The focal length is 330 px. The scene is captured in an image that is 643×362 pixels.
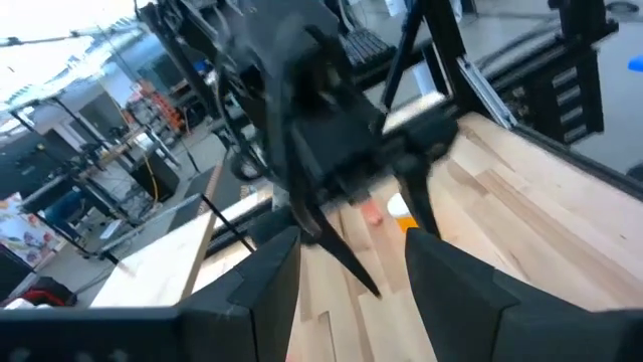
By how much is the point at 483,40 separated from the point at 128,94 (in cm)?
437.1

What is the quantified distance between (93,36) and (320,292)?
508.2 cm

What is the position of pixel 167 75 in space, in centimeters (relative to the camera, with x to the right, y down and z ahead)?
(-223.2, -153.5, 459.3)

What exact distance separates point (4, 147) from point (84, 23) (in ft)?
6.040

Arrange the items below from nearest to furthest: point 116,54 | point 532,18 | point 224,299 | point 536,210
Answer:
point 224,299, point 536,210, point 532,18, point 116,54

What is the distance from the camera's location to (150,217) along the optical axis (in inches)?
145.51

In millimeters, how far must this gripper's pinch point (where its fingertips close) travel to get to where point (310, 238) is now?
147

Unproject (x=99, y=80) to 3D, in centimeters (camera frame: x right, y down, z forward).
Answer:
(-292.2, -134.1, 419.3)

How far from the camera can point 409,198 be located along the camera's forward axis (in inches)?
10.10

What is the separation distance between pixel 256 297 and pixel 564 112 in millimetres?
757

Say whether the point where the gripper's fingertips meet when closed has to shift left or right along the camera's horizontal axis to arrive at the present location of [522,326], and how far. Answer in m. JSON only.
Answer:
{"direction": "right", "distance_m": 0.022}

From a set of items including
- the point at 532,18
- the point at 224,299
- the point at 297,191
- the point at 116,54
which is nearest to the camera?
the point at 224,299

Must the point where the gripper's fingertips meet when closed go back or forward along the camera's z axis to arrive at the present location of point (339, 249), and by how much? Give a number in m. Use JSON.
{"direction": "forward", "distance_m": 0.144}

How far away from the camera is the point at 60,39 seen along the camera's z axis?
12.728ft

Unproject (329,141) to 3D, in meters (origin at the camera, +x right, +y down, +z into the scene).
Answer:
(0.003, -0.027, 0.209)

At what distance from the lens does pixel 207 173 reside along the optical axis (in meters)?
3.833

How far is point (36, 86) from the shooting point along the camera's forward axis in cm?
381.9

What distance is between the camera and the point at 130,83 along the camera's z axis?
438.5 centimetres

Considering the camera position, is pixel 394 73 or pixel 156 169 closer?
pixel 394 73

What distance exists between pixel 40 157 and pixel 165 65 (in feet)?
6.455

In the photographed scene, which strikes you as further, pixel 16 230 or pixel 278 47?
pixel 16 230

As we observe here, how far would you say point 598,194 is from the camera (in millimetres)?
356

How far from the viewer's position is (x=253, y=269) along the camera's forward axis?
74 millimetres

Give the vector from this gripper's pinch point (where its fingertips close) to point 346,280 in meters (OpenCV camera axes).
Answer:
(0.020, 0.115, 0.344)

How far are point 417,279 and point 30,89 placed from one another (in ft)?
17.024

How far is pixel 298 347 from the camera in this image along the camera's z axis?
40.7 centimetres

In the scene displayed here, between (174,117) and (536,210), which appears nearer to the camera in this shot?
(536,210)
